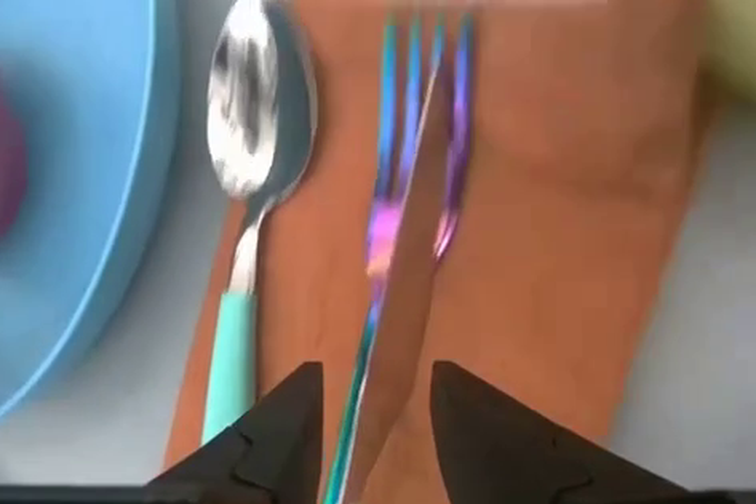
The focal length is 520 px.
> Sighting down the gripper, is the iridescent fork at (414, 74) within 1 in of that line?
nope
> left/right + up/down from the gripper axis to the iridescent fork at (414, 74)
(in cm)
Shift 1.2 cm to the right and 6.1 cm up.
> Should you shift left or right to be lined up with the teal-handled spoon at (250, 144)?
My answer: left.
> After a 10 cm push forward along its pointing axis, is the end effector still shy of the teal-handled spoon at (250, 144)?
nope
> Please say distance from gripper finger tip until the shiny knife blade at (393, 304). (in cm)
About 2.9 cm straight-line.
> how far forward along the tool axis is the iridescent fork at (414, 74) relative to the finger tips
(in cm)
Approx. 5.1 cm.
